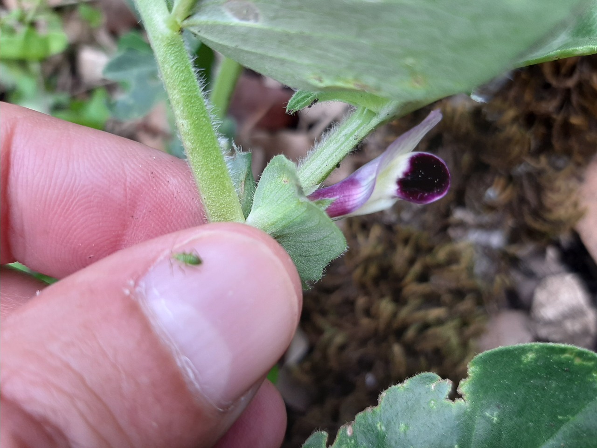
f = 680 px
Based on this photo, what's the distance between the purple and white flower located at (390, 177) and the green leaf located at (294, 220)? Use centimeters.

1.1 centimeters

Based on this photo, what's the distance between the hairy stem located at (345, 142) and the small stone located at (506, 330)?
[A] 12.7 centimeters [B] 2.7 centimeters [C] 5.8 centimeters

[C]

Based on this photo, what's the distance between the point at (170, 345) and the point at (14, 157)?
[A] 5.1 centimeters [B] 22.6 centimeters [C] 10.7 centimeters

[A]

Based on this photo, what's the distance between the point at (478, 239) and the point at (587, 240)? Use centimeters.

1.7 centimeters

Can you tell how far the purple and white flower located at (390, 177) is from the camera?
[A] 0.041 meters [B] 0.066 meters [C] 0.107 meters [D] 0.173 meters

[B]

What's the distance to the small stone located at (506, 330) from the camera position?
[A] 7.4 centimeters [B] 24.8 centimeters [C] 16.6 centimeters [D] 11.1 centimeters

[D]

